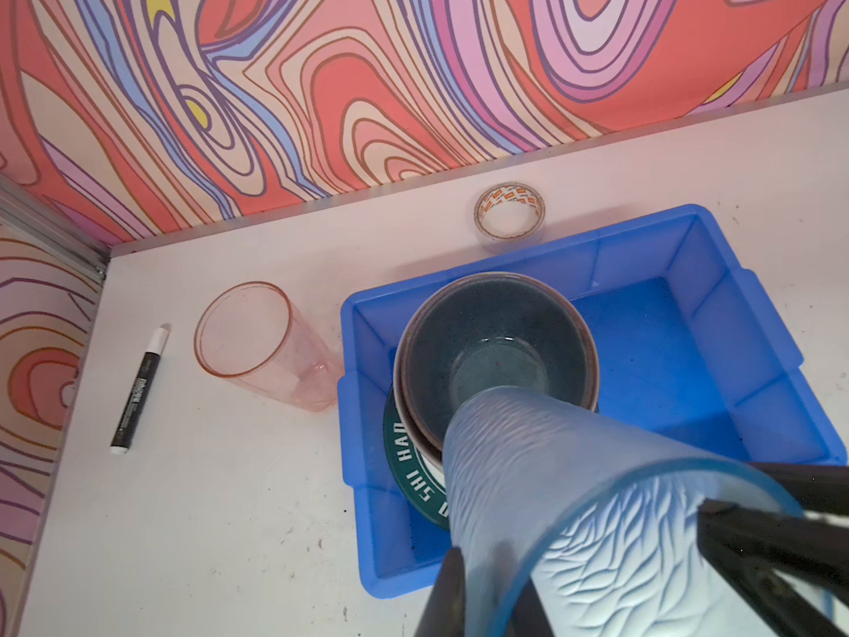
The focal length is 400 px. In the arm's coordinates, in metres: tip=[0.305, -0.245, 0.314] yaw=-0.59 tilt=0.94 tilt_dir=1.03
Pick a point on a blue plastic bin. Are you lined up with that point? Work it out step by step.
Blue plastic bin: pixel (698, 350)
Spot straight below the gripper: (479, 576)
Error right in the image ≈ 0.216 m
Error up in the image ≈ 0.190 m
Image right, in the arm's axes = (cos(yaw), sin(yaw)) = (cos(-0.59), sin(-0.59)) = (0.831, -0.556)
Image up, in the arm's axes = (-sin(yaw), cos(yaw)) = (0.556, 0.831)
Move = error right × image right + error up × image up = 0.216 × (0.831, -0.556) + 0.190 × (0.556, 0.831) = (0.285, 0.038) m
Target = tip + move = (0.305, -0.245) + (0.285, 0.038) = (0.590, -0.207) m
Length of the move = √(0.285² + 0.038²) = 0.288 m
Lined up (within 0.02 m)? 0.288 ≥ 0.02, so no
